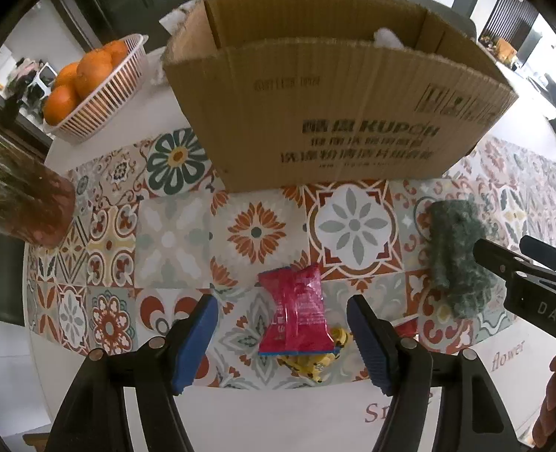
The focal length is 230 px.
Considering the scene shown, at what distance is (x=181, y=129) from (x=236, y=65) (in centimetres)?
21.0

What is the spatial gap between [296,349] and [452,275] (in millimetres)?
160

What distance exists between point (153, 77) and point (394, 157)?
34.9 centimetres

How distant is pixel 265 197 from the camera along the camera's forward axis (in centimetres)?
22.1

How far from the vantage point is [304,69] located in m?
0.09

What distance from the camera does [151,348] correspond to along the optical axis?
6.7 centimetres

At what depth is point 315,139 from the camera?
0.477 feet

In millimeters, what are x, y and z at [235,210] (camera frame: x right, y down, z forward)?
(-42, -16, 220)

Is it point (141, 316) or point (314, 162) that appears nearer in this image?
point (314, 162)

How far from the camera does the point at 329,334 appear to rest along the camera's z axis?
0.16 metres

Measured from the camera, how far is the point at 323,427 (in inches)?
6.09

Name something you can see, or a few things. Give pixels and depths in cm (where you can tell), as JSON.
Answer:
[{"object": "brown vase", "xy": [32, 209]}, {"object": "open cardboard box", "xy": [333, 110], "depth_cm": 11.7}, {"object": "patterned tablecloth", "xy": [174, 243], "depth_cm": 21.5}, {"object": "red snack packet", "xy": [297, 309], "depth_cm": 15.8}, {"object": "yellow toy", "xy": [318, 361], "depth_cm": 15.4}, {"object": "glove", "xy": [458, 254], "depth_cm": 16.7}]

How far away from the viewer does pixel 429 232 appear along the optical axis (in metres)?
0.20

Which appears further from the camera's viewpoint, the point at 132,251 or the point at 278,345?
the point at 132,251

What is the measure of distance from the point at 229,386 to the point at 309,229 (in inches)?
6.72

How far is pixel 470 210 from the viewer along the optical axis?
0.18m

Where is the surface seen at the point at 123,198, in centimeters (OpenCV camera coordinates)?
(-19.3, -3.8, 23.7)

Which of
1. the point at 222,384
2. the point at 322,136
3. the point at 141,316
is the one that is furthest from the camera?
the point at 141,316
